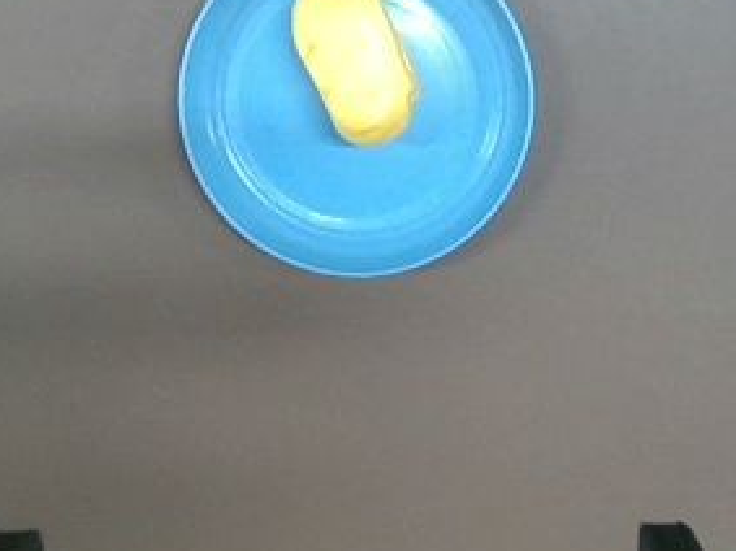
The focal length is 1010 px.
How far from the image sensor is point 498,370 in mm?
610

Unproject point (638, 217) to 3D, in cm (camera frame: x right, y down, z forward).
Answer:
(15.8, -3.4, 58.1)

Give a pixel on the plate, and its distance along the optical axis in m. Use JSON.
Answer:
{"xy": [456, 175], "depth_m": 0.573}

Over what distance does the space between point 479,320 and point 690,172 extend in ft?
0.494

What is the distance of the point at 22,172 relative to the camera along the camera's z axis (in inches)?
23.50

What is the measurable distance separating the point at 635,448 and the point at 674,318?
3.32 inches

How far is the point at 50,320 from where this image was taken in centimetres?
61.9

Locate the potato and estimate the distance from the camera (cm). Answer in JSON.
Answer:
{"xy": [352, 58], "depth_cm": 51.5}

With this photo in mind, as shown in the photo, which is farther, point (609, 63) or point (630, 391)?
point (630, 391)

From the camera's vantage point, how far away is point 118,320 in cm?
61.6

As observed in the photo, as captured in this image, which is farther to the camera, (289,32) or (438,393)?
(438,393)

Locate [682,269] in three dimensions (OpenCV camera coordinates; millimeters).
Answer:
(185, -4, 588)

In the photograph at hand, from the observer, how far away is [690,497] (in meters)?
0.624

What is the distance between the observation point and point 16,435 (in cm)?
63.9

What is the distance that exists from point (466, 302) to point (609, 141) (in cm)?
12.6

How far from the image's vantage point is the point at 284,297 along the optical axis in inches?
23.88

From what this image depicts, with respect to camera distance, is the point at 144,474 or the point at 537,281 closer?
the point at 537,281

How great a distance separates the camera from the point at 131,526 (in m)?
0.650

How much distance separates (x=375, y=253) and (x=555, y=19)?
16.8 cm
